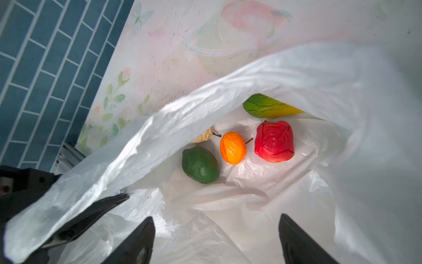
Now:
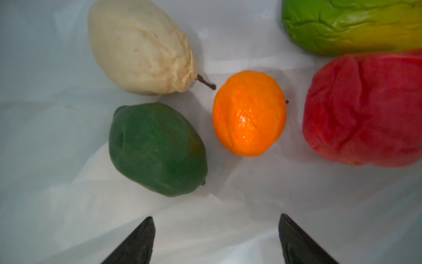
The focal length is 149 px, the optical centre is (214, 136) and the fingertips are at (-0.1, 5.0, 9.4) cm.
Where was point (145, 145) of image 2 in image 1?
[196, 162]
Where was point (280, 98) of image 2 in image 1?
[240, 140]
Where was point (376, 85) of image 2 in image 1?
[264, 135]
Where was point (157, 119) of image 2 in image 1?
[199, 153]
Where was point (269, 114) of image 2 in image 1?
[236, 147]
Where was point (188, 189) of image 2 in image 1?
[213, 179]
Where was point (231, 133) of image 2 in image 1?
[226, 155]
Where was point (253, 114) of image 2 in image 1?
[231, 147]
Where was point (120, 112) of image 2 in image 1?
[186, 151]
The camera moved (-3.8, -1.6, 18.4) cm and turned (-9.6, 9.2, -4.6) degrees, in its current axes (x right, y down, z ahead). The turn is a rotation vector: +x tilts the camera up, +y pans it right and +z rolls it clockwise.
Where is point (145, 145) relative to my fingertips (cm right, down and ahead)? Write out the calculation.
Same point in image 1: (196, 162)
Lens distortion: small
Without the rotation = (196, 162) rotated by (9.6, -9.2, 4.6) degrees = (170, 135)
Shift in x = 170 − 145 = 25 px
Pixels from centre = 170 − 214 = -44 px
Depth = (focal length × move right − pixels from centre × move ahead) ÷ shift = (149 × (-3.8) − (-44) × 18.4) ÷ 25 = (-566.2 − (-809.6)) ÷ 25 = 243.4 ÷ 25 = 9.7 cm
Right of the camera = (x − centre x) × depth ÷ focal length = (145 − 214) × 9.7 ÷ 149 = -4.5 cm
Down from the camera = (y − centre y) × depth ÷ focal length = (145 − 136) × 9.7 ÷ 149 = 0.6 cm
Offset = (right, down, depth) − fingertips = (-4.5, 0.6, 9.7) − (-0.1, 5.0, 9.4) = (-4.4, -4.4, 0.3) cm
Would the fingertips close on that exact spot? no
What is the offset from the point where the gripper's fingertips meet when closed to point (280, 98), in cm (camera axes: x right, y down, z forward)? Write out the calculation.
Same point in image 1: (240, 140)
Lens distortion: small
Without the rotation = (240, 140) rotated by (9.6, -9.2, 4.6) degrees = (217, 116)
Shift in x = 217 − 280 = -63 px
Pixels from centre = 217 − 214 = 3 px
Depth = (focal length × move right − pixels from centre × move ahead) ÷ shift = (149 × (-3.8) − 3 × 18.4) ÷ (-63) = (-566.2 − 55.2) ÷ (-63) = -621.4 ÷ (-63) = 9.9 cm
Right of the camera = (x − centre x) × depth ÷ focal length = (280 − 214) × 9.9 ÷ 149 = 4.4 cm
Down from the camera = (y − centre y) × depth ÷ focal length = (98 − 136) × 9.9 ÷ 149 = -2.5 cm
Offset = (right, down, depth) − fingertips = (4.4, -2.5, 9.9) − (-0.1, 5.0, 9.4) = (4.5, -7.5, 0.5) cm
Would the fingertips close on that exact spot? no
